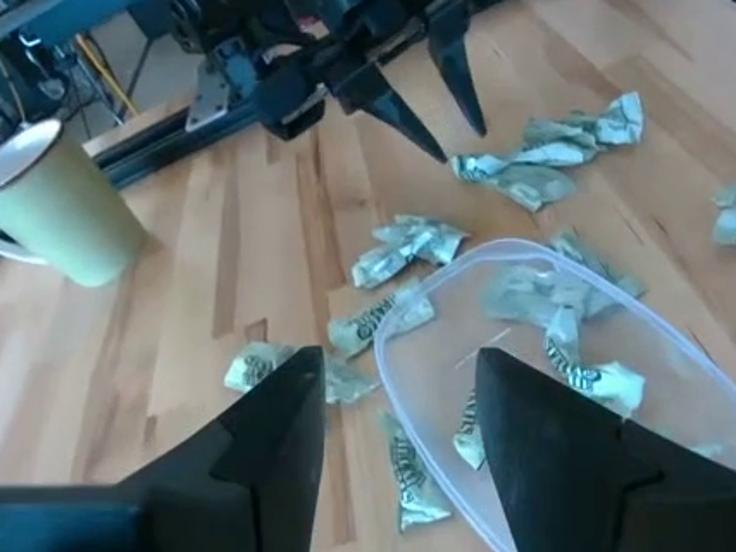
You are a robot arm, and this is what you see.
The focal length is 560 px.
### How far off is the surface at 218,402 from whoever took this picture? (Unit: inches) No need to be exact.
Roughly 13 in.

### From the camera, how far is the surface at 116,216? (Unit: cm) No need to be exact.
It's about 46 cm away.

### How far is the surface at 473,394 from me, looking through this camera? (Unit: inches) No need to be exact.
That's 10 in.

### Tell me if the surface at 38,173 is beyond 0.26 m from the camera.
yes

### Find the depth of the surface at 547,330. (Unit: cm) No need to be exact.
The camera is 27 cm from the surface at 547,330.

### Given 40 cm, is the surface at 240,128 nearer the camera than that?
no

